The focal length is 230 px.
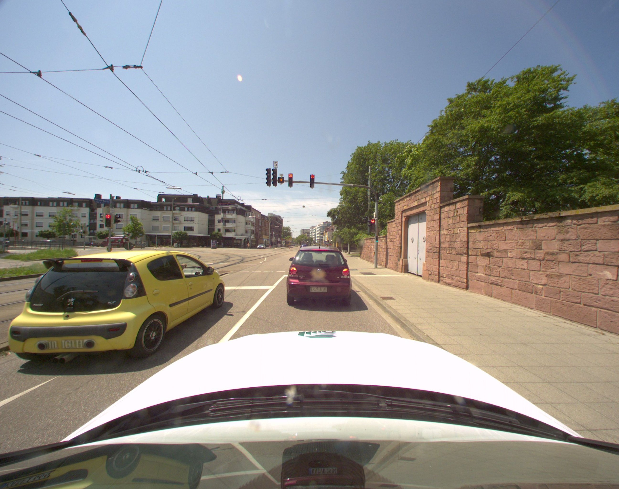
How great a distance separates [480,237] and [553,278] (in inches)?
84.4

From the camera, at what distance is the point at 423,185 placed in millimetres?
9666

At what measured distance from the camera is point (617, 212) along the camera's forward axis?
352 cm

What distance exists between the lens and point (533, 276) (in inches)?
192

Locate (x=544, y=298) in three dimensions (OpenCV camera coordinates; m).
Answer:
(4.59, 1.08, 4.61)

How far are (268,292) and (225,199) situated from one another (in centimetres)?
7434

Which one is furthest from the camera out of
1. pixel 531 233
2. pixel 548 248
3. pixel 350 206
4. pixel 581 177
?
pixel 350 206

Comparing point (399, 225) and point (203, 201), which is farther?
point (203, 201)

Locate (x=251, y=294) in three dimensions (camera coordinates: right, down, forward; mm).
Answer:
(-1859, 1507, 6944)

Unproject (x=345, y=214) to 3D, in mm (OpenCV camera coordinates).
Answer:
(3713, -3264, 26761)

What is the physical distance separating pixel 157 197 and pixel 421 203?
3087 inches

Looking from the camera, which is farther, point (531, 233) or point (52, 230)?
point (52, 230)

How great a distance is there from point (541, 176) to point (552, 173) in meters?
1.26

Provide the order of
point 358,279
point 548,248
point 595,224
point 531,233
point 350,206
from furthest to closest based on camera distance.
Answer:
point 350,206
point 358,279
point 531,233
point 548,248
point 595,224

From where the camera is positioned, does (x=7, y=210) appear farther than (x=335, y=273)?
Yes

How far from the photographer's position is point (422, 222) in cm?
1043

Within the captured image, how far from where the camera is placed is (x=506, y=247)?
5558mm

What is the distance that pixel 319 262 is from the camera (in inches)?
229

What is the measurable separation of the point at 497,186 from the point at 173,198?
7649 centimetres

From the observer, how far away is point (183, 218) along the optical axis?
6551 centimetres

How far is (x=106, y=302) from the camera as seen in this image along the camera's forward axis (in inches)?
120

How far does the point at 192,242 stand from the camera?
227 ft

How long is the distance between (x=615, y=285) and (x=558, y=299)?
2.94ft
